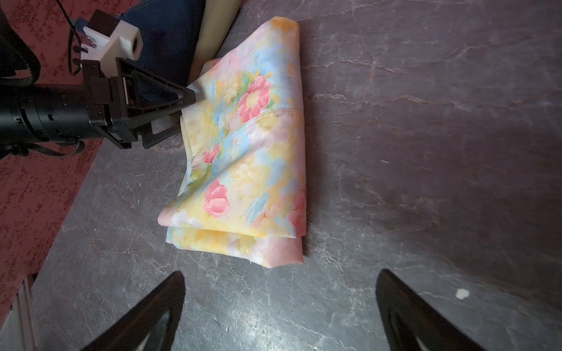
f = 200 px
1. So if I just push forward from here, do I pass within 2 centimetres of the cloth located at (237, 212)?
Nope
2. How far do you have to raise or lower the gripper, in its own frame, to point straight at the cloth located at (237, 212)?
It's 2.5 centimetres down in the gripper's frame.
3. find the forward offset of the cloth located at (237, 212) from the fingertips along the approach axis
Around 8.4 centimetres to go.
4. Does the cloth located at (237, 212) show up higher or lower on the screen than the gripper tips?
In the image, the cloth located at (237, 212) appears higher than the gripper tips.
